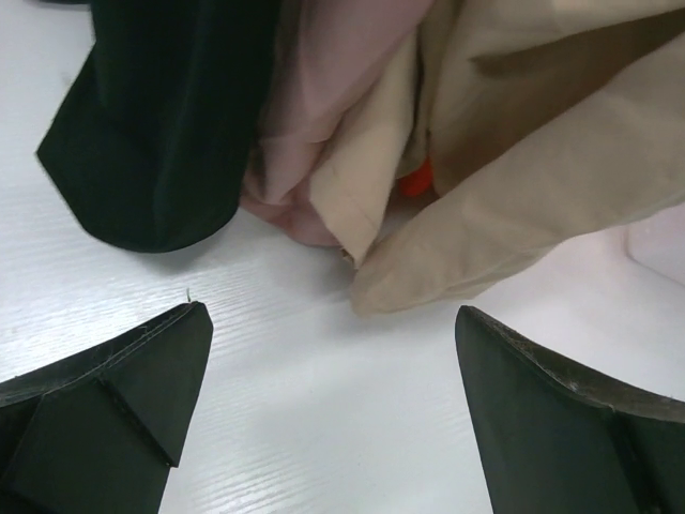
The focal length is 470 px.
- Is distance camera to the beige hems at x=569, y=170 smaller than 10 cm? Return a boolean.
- False
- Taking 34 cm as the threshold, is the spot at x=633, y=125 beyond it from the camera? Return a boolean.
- False
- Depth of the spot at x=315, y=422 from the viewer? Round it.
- 33 cm, roughly.
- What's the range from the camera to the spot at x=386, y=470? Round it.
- It's about 34 cm away.
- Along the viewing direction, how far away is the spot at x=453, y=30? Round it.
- 21 cm.
